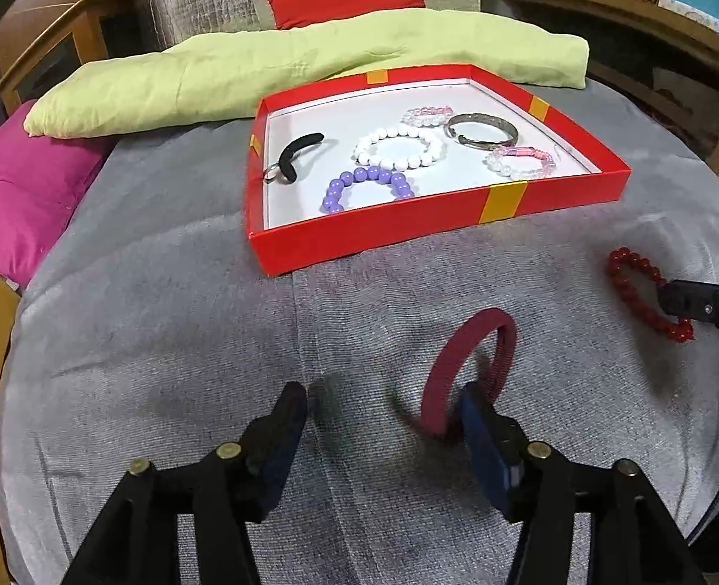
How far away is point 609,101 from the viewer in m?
0.350

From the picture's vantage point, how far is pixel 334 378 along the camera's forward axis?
0.133 meters

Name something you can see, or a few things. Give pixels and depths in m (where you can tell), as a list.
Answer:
- red bead bracelet (636,272)
- magenta cushion (11,193)
- metal bangle (479,128)
- long yellow-green cushion (303,69): 0.322 m
- shallow red box (430,214): 0.161 m
- white bead bracelet (396,149)

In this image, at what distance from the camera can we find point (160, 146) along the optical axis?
340mm

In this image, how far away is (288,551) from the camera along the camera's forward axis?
92 millimetres

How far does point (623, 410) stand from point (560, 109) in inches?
15.26

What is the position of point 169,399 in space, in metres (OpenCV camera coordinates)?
(-0.096, 0.052, 0.134)

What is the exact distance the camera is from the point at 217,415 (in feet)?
0.417

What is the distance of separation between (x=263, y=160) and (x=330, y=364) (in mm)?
187

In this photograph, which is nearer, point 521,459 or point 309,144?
point 521,459

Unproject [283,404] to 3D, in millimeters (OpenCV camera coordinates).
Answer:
(-25, 36, 99)

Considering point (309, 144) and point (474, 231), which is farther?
point (309, 144)

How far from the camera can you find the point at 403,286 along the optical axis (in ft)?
0.516

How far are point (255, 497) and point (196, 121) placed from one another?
430mm

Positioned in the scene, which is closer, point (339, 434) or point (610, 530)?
point (610, 530)

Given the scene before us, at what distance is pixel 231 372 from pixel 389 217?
4.24 inches

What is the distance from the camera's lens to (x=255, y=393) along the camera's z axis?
13.3 cm

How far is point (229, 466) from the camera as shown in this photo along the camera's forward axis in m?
0.068
